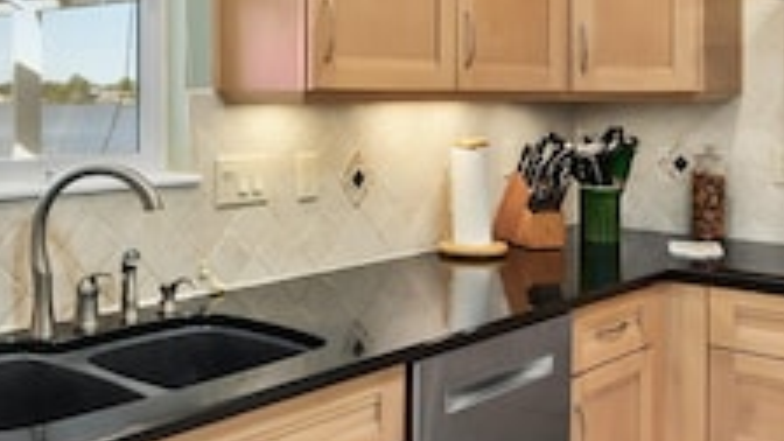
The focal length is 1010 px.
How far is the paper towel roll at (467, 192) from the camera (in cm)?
283.0
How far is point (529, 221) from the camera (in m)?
2.934
